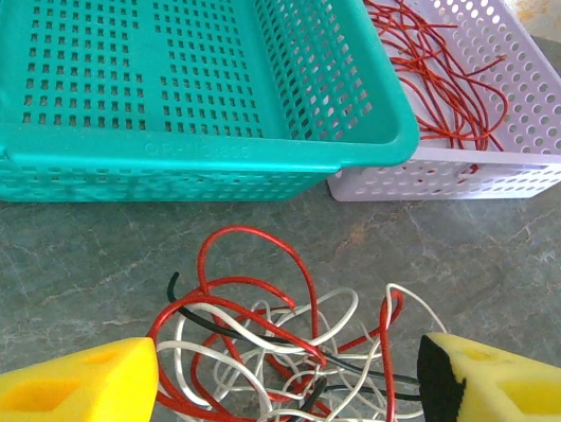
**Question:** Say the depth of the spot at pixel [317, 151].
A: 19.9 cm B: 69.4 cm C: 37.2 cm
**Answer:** A

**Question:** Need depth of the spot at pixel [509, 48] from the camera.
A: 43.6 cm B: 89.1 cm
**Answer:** A

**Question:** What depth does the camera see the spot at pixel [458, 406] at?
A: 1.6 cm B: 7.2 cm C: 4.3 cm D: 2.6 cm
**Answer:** B

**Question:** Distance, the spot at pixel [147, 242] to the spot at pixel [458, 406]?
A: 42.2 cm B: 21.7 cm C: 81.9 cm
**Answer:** B

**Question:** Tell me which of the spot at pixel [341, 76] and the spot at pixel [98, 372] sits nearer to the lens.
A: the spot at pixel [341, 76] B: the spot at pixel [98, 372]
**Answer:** B

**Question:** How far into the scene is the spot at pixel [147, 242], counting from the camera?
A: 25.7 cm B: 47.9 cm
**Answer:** A

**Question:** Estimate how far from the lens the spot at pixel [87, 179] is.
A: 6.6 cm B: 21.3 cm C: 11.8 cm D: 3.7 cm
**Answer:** B

